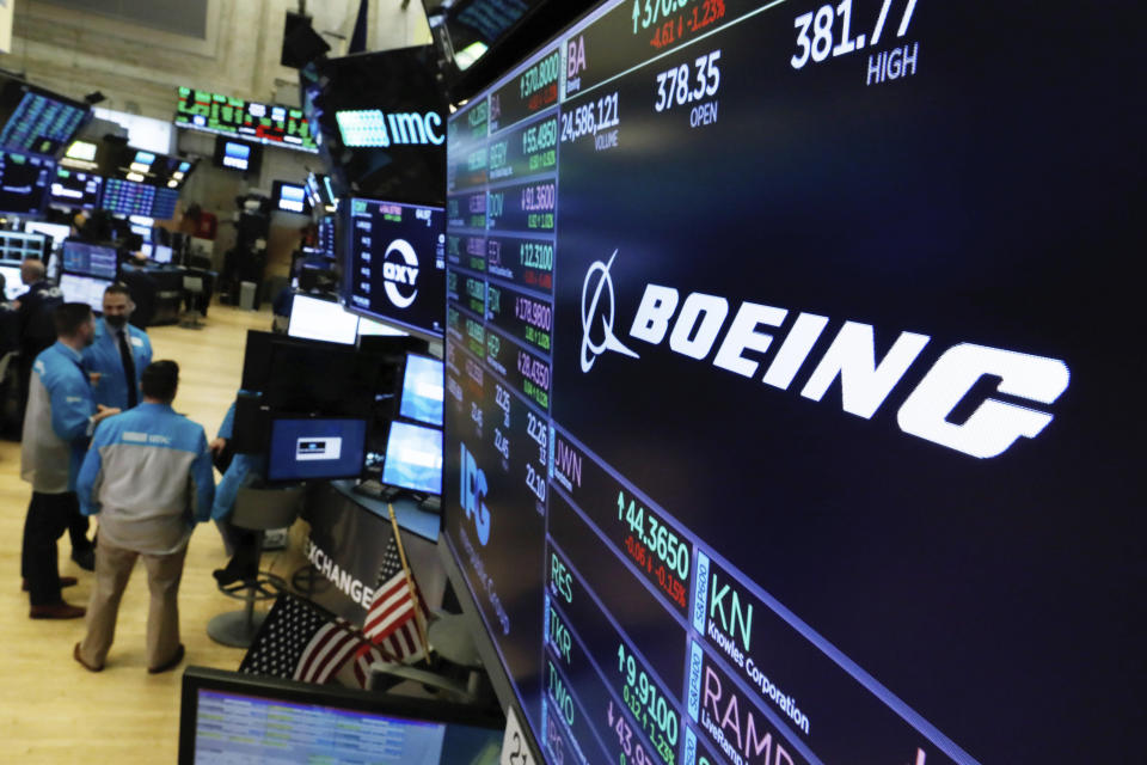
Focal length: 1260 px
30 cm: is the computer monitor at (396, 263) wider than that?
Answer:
yes
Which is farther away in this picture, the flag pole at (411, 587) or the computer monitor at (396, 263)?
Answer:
The computer monitor, by depth.
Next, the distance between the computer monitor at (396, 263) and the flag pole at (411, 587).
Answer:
139.0 cm or so.
